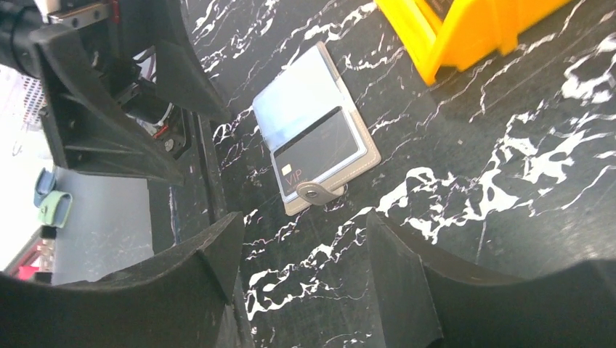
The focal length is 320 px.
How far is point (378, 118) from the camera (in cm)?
27.4
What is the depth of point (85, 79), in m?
0.187
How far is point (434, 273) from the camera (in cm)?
7.2
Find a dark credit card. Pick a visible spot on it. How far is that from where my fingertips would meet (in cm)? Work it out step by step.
Where the fingertips would meet: pixel (304, 217), depth ≈ 14.9 cm
Dark credit card: pixel (324, 145), depth ≈ 28.9 cm
Ahead = object depth - fingertip depth = 28.9 - 14.9 = 14.0 cm
Right of the fingertips ≈ 1.6 cm
Down from the fingertips ≈ -4.8 cm
Total distance = sqrt(ahead^2 + right^2 + down^2) = sqrt(14.0^2 + 1.6^2 + (-4.8)^2) = 14.9 cm
